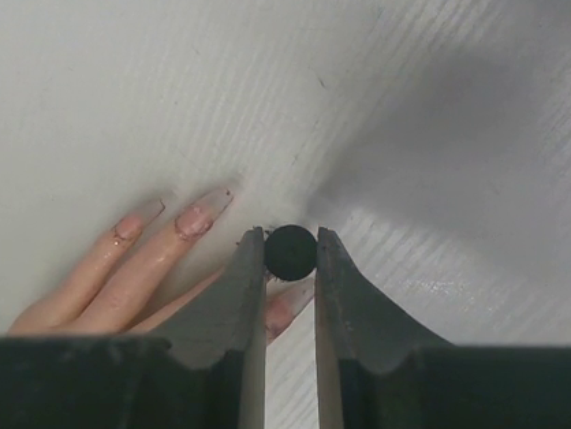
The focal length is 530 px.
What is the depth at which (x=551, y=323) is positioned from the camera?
16.4 centimetres

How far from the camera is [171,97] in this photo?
0.612 ft

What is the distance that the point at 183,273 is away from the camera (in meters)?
0.211

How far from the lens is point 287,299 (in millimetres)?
193

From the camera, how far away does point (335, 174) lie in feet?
0.568

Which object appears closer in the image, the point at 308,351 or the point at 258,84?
the point at 258,84

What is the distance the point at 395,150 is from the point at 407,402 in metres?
0.128

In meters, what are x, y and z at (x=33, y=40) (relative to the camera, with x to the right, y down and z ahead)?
(-0.097, -0.067, 0.201)

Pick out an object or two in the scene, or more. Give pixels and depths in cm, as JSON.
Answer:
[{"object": "brush cap", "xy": [291, 253], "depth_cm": 14.8}]

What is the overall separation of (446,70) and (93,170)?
0.140 metres

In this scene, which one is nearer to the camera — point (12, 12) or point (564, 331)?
point (564, 331)

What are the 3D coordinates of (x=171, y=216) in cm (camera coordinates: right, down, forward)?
(-4.3, 0.0, 20.4)

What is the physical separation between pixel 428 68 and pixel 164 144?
3.84 inches

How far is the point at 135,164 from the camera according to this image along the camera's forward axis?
20.3cm

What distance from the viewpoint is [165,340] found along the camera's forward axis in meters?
0.078

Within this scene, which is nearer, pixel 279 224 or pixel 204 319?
pixel 204 319

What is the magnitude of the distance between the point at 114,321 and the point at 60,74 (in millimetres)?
96

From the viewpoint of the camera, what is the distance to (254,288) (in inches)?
4.00
